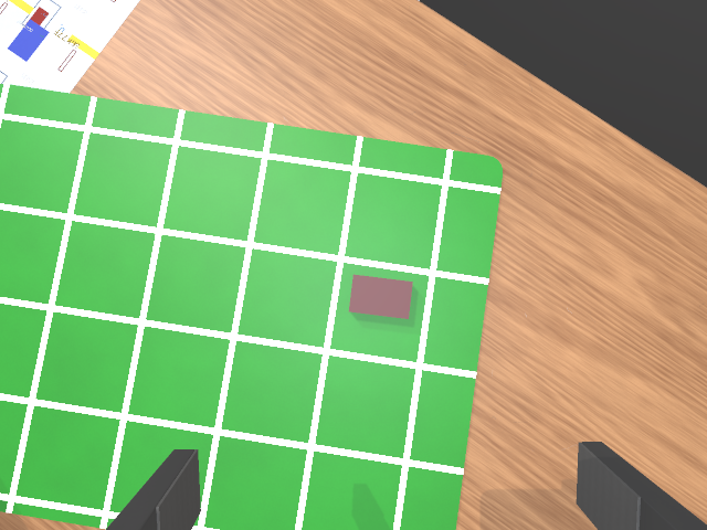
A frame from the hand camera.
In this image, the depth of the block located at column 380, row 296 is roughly 22.2 centimeters.
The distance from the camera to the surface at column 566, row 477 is 22.9 centimeters.
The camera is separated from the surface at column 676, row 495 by 22.7 centimeters.
